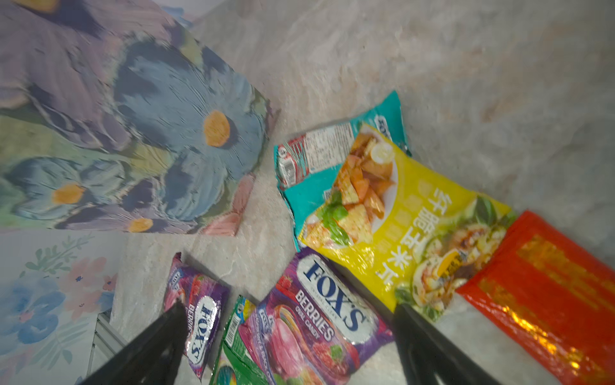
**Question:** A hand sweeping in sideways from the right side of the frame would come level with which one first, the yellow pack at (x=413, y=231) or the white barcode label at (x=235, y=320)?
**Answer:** the yellow pack

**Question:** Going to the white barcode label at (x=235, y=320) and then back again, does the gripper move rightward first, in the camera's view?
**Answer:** no

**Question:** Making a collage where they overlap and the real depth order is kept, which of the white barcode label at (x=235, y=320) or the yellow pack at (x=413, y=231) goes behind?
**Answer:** the white barcode label

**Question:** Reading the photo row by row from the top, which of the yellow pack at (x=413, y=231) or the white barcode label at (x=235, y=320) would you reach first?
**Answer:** the yellow pack

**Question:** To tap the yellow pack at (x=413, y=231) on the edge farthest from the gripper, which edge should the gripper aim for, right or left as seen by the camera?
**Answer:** right

